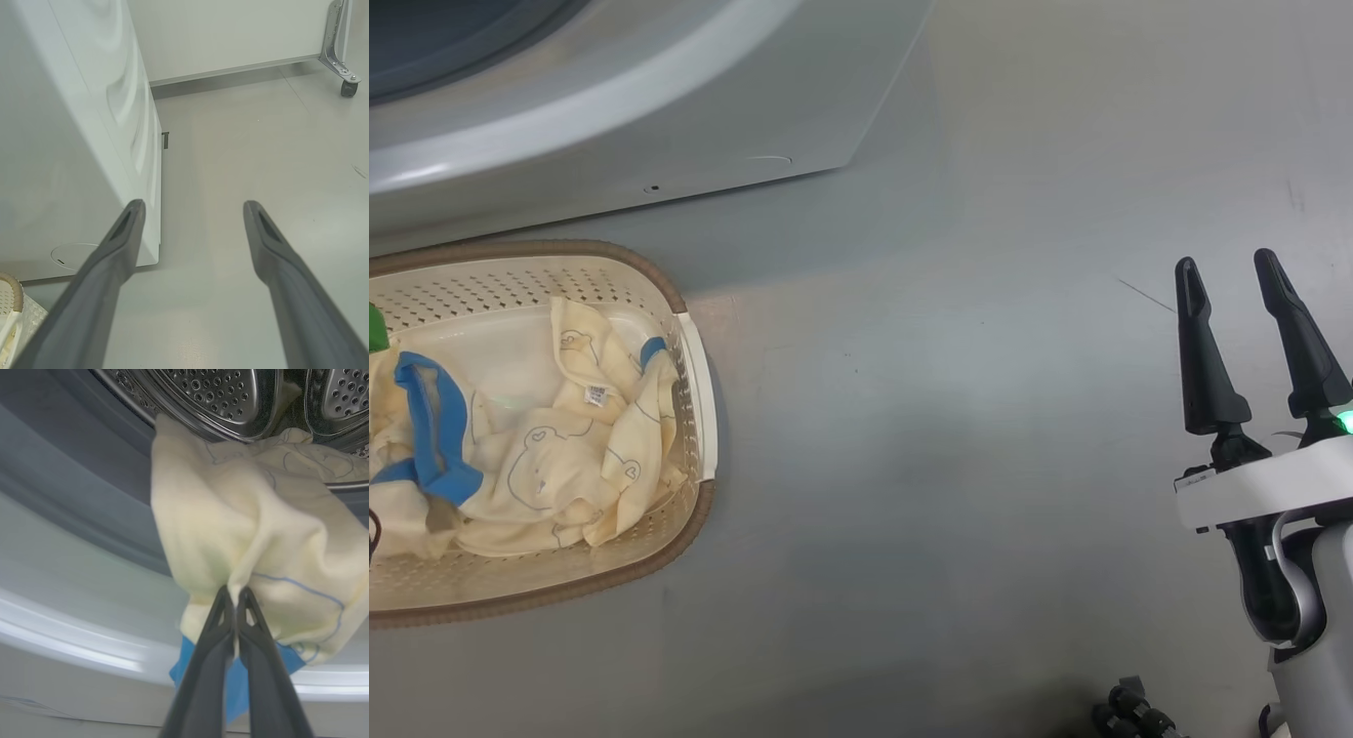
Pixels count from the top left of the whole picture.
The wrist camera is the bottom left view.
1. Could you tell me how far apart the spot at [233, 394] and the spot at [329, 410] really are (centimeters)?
about 14.9 cm
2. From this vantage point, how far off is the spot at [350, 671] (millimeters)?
about 130 mm
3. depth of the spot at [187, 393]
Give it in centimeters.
about 38.4 cm
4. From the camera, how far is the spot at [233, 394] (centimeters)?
about 36.7 cm
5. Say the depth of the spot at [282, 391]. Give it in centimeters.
about 34.2 cm
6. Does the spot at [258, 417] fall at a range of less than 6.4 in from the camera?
no
